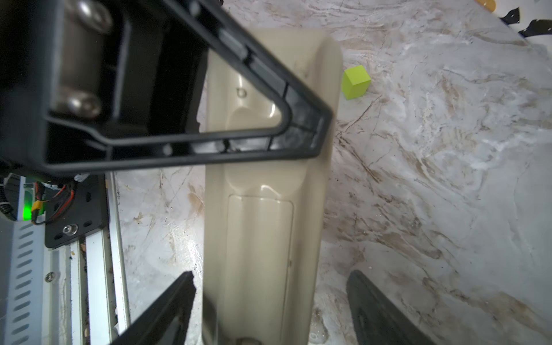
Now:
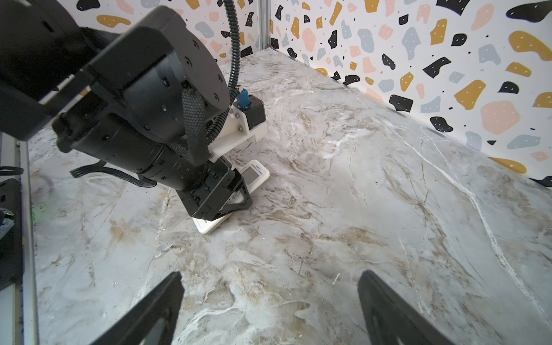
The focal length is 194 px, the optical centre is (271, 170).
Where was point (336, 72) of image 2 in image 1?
[515, 11]
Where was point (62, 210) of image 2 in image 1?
hidden
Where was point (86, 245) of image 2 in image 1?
[166, 208]
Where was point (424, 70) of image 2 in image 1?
out of view
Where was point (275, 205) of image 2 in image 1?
[390, 223]
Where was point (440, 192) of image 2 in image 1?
out of view
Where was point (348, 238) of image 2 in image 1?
[496, 308]
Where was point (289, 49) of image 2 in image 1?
out of view
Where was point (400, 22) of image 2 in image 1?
out of view
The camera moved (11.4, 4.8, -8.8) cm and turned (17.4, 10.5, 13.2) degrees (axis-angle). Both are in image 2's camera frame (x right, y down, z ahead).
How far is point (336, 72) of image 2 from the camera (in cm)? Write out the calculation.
Same point in image 1: (515, 11)
Lens distortion: small, but non-square pixels can throw off triangulation
Depth by eye ≈ 60.2 cm
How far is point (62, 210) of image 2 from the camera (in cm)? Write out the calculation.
Same point in image 1: hidden, so can't triangulate
Depth by eye ≈ 32.0 cm
